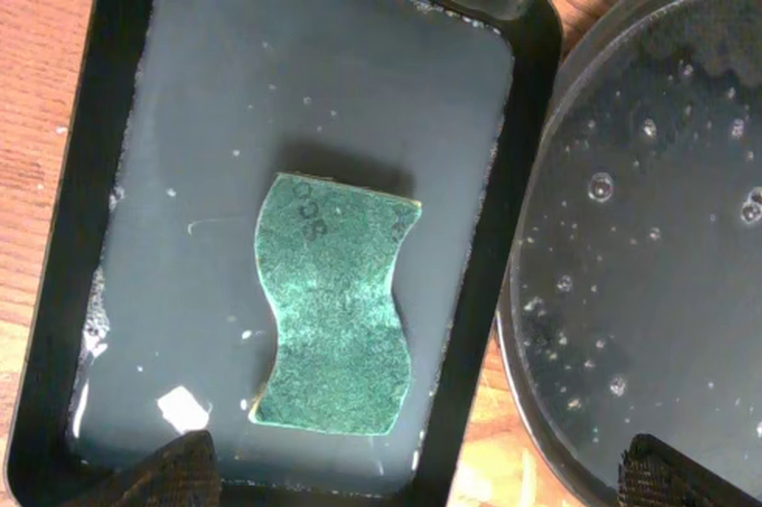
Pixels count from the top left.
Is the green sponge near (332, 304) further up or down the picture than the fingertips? up
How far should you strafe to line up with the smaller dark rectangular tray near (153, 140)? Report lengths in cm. 12 cm to the left
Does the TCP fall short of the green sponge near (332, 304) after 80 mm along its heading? yes
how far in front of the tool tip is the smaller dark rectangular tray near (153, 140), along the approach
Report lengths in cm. 16 cm
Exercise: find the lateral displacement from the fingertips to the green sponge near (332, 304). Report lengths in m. 0.04 m to the left
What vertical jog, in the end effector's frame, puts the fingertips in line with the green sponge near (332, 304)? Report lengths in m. 0.04 m down
